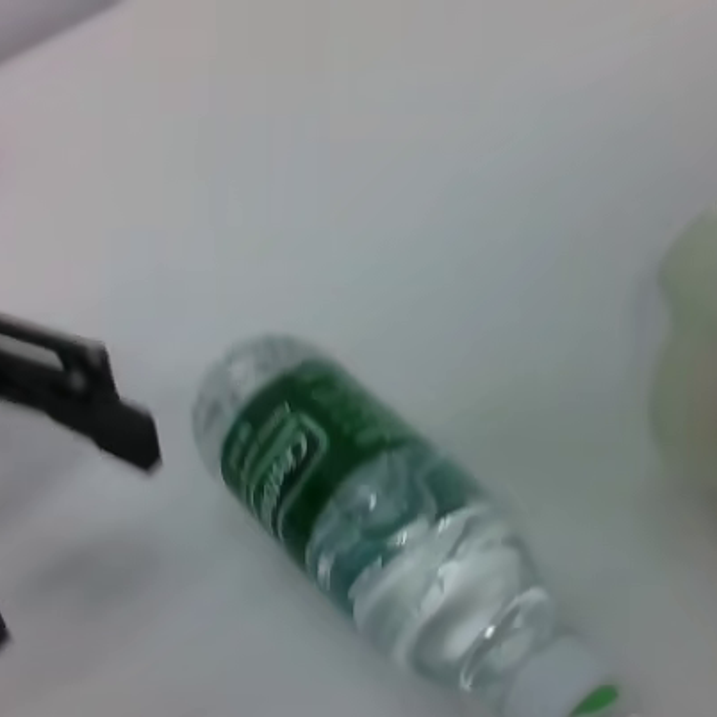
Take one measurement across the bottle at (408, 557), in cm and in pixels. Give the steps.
Physical size ≈ 5.5 cm
Edge pixels: (348, 614), (481, 489)
Size in the image = sqrt((481 - 348)^2 + (614 - 489)^2) = 183 px
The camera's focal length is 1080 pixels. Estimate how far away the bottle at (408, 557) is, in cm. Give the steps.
Depth = focal length * physical size / size in the image = 1080 * 5.5 / 183 = 32.5 cm
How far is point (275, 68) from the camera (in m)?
0.578
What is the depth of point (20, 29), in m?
0.646
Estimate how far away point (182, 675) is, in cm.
37.1
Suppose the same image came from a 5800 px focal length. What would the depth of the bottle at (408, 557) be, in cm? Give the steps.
Depth = focal length * physical size / size in the image = 5800 * 5.5 / 183 = 174.3 cm
